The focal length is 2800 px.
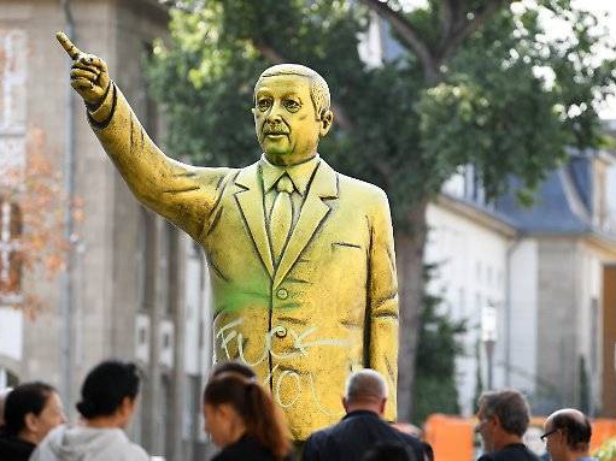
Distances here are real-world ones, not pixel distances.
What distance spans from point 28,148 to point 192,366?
17543mm

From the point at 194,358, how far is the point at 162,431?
3652 millimetres

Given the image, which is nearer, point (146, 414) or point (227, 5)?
point (227, 5)

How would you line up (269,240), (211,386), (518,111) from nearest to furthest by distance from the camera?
1. (211,386)
2. (269,240)
3. (518,111)

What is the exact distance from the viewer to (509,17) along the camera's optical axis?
169ft

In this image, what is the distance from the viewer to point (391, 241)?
42.0 ft

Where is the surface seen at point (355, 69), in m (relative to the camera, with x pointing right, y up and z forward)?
(0.89, 3.05, 52.88)

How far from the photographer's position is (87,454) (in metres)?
10.4

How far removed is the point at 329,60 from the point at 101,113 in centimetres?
4086

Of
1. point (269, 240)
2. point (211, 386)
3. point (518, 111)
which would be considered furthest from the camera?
point (518, 111)

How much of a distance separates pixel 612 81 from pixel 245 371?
1573 inches

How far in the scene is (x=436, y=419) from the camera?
1927 inches

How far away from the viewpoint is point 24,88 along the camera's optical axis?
6355 cm

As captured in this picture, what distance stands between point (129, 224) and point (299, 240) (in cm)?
5161

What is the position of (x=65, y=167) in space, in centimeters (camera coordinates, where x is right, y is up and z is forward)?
(-528, 137, 6099)

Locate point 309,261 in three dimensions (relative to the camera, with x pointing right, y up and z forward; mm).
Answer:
(5, -140, 12485)

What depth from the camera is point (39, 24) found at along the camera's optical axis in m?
63.5

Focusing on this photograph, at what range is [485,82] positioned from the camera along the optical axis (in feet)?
160

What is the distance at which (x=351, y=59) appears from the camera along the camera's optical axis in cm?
5301

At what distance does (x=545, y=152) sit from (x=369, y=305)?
37.0 metres

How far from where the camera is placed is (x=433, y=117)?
4839 cm

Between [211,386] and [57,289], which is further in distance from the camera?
[57,289]
